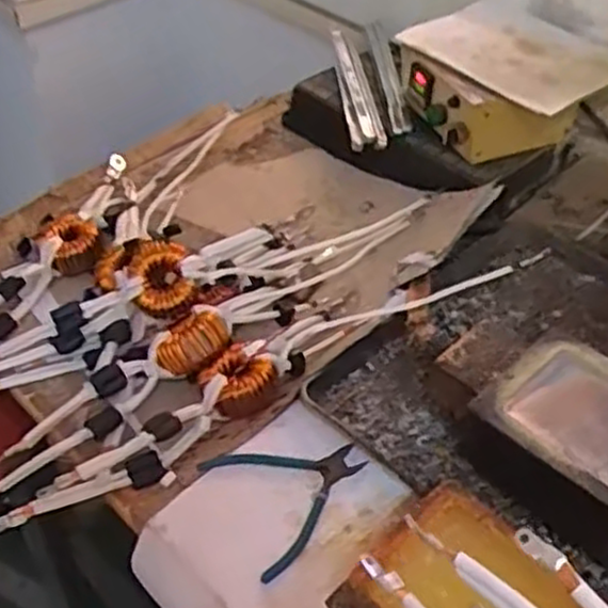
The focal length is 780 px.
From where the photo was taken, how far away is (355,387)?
0.796 meters

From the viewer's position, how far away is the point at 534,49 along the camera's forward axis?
3.427 feet

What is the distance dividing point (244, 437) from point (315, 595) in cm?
17.6

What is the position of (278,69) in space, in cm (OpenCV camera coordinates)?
(-5.5, -51.2, 170.9)

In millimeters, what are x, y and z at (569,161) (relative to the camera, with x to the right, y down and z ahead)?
(372, -200, 1115)

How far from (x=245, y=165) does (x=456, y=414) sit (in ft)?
1.775

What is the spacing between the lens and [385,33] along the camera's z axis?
121.8cm

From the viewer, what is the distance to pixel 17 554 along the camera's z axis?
1226 mm

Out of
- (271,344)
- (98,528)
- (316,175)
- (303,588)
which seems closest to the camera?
(303,588)

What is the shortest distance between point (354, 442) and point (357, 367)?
9.9 cm

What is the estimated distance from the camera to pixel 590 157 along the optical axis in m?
1.110

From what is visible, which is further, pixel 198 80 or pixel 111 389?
pixel 198 80

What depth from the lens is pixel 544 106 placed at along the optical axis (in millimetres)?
943

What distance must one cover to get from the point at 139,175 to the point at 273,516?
0.581 m

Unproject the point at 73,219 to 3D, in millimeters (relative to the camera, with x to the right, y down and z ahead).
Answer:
(-286, -105, 953)

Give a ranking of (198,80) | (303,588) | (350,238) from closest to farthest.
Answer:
(303,588) → (350,238) → (198,80)

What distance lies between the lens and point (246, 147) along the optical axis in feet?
3.788

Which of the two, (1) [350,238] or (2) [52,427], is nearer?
(2) [52,427]

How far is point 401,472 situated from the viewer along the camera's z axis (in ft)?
2.356

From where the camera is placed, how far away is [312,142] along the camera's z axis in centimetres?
118.5

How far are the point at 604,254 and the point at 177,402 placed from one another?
563mm

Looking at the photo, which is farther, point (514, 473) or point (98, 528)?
point (98, 528)

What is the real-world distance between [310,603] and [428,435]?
0.208 m
